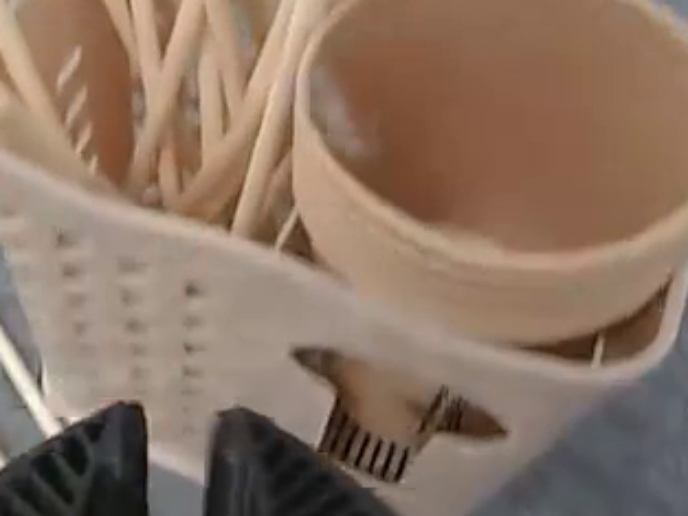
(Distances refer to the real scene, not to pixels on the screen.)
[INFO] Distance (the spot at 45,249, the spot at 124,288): 2 centimeters.
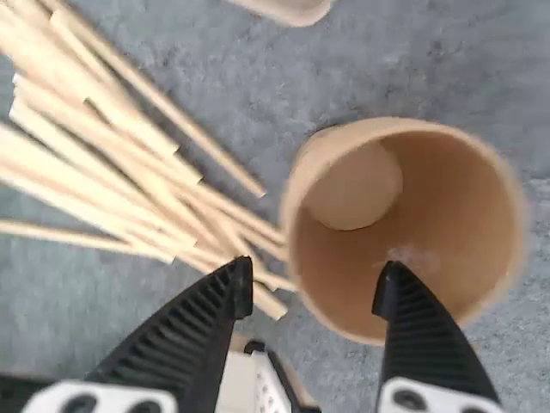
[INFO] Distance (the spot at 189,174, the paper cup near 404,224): 12 centimeters.
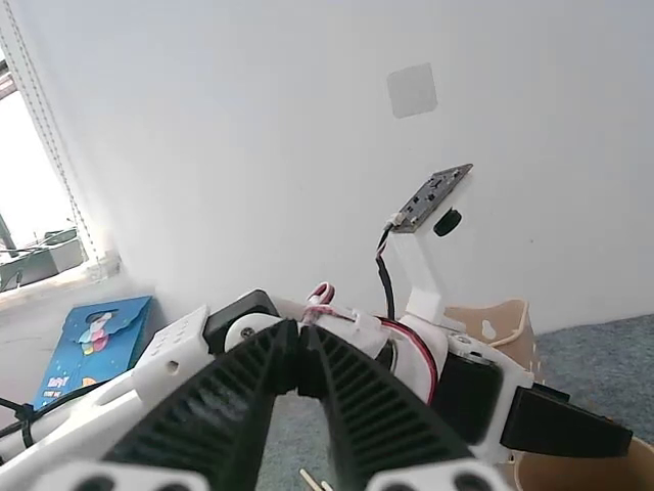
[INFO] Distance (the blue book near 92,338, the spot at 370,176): 54 centimeters.
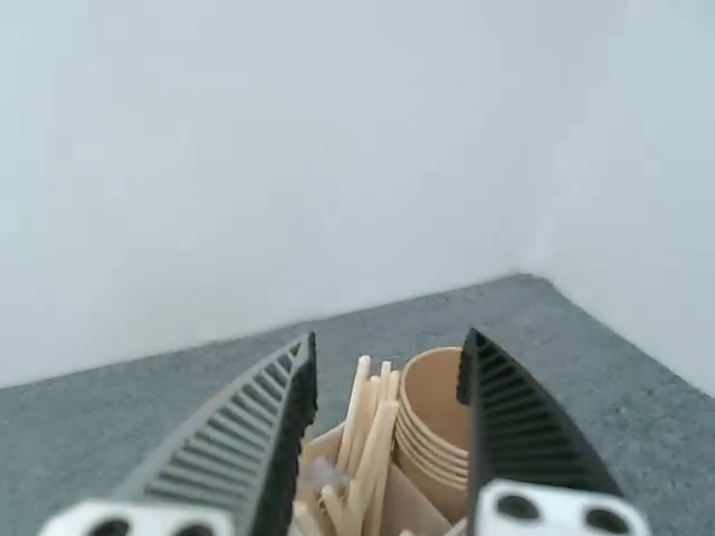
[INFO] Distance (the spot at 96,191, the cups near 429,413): 30 centimeters.
